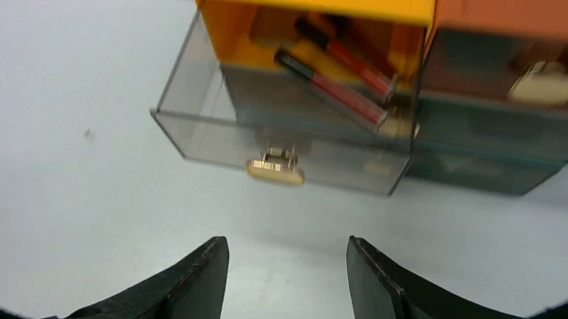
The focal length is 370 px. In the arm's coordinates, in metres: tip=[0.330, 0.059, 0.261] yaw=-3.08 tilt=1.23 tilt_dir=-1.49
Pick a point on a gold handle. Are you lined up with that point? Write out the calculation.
Gold handle: pixel (542, 83)
Spot straight below the gripper: (303, 302)
Offset right in the image ~ 0.174 m
Offset up in the image ~ 0.130 m
Image right, in the arm's axes = (cos(yaw), sin(yaw)) = (cos(-3.08), sin(-3.08)) = (-0.998, -0.062)
Image up, in the arm's axes = (-sin(yaw), cos(yaw)) = (0.062, -0.998)
Move = offset right * image right + offset up * image up = 0.174 * (-0.998, -0.062) + 0.130 * (0.062, -0.998) = (-0.166, -0.141) m
New position = tip + move = (0.330, 0.059) + (-0.166, -0.141) = (0.164, -0.082) m
Distance to move = sqrt((-0.166)**2 + (-0.141)**2) = 0.218 m
Lined up (within 0.02 m)? 0.218 >= 0.02, so no
